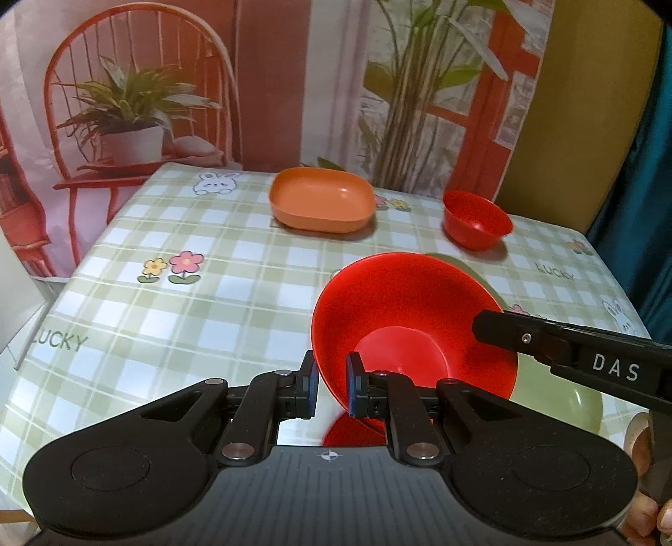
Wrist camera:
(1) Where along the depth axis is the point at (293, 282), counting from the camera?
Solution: Maybe 35.0cm.
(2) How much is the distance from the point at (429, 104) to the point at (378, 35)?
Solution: They're about 14.8cm apart.
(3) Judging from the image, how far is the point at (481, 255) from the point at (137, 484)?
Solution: That's roughly 48.0cm.
